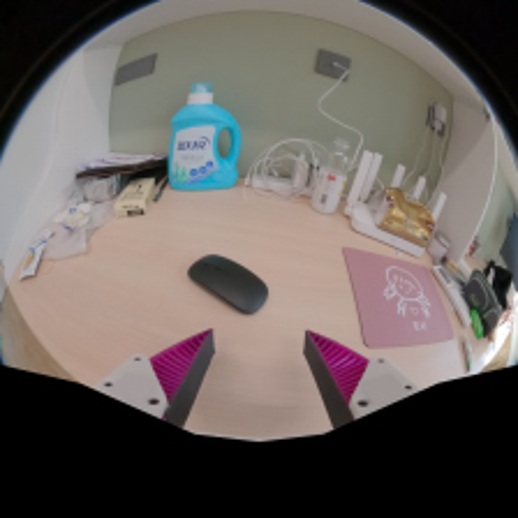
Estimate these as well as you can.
Weighing the tabletop located at (116, 324) against the blue detergent bottle located at (204, 137) for camera distance, the nearer is the tabletop.
The actual distance between the tabletop located at (116, 324) and the black mouse located at (227, 283) is close to 6 inches.
For the black mouse located at (227, 283), the width is 2 inches.
